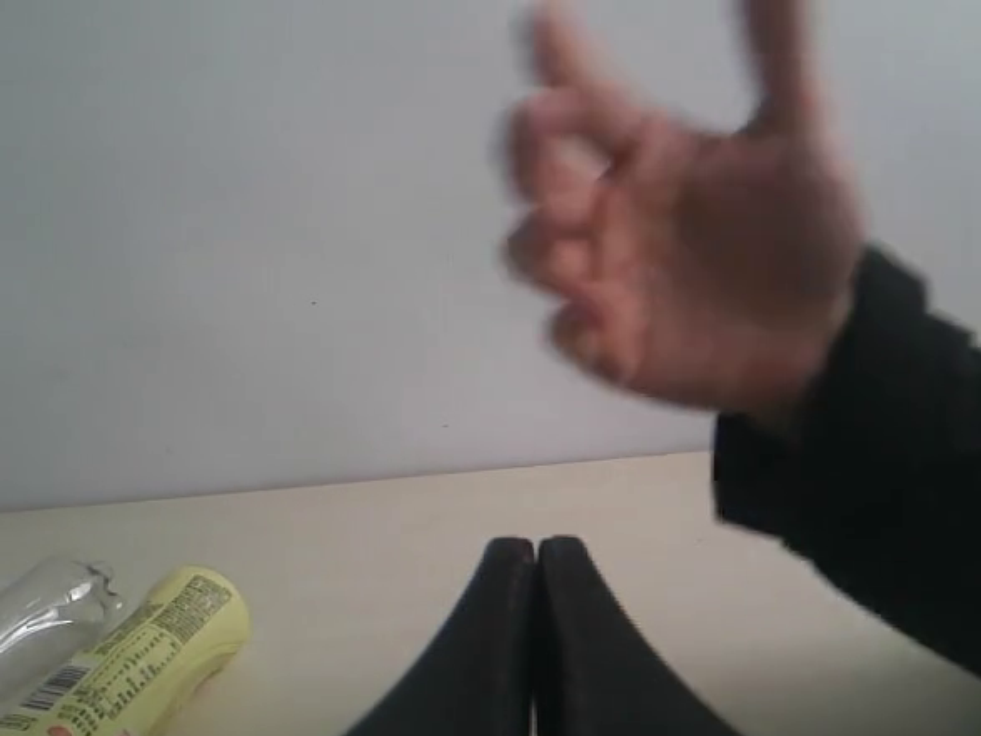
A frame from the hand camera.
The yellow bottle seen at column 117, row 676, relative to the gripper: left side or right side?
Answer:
left
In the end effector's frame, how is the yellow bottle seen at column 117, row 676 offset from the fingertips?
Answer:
Left 20.4 cm, down 21.4 cm, forward 23.5 cm.
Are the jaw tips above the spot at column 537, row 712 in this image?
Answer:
Yes.
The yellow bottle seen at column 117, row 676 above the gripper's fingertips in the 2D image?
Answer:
No.
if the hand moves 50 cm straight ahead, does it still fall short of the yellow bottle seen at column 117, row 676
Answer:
No.
